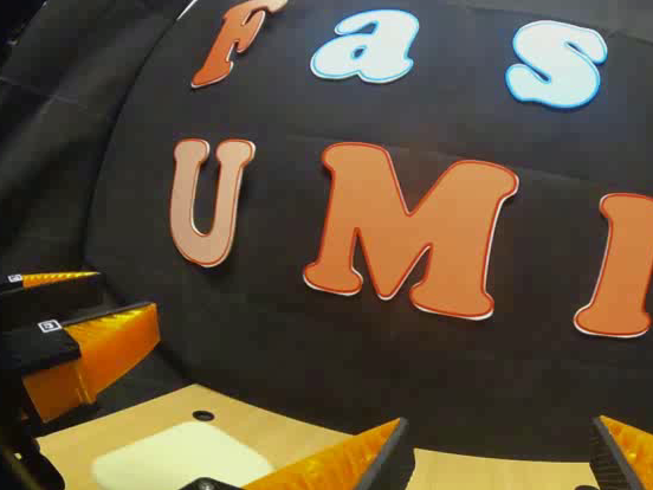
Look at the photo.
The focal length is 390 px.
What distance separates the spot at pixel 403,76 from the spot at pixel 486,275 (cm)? I'd say 43 cm.
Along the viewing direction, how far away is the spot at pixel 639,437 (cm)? Depth: 8 cm.
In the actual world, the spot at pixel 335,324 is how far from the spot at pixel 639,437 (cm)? 62 cm or so.
